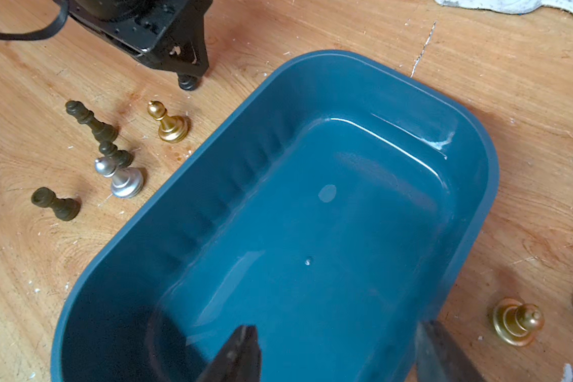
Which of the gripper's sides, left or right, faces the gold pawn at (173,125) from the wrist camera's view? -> left
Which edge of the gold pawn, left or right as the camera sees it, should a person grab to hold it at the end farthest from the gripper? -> left
